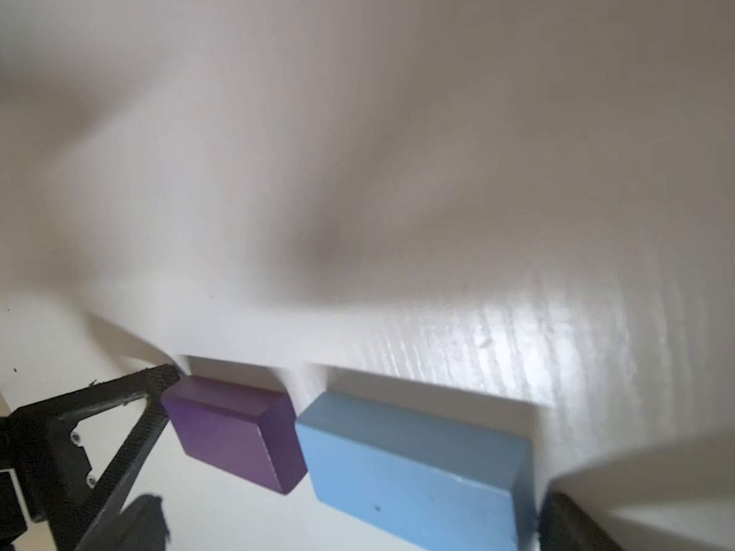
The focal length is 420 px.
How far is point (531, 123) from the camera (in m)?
0.07
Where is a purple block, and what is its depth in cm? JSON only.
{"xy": [237, 431], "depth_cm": 13.3}
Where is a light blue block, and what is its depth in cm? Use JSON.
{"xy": [416, 488], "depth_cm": 9.4}
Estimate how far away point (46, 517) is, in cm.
18.6
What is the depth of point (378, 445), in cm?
9.8
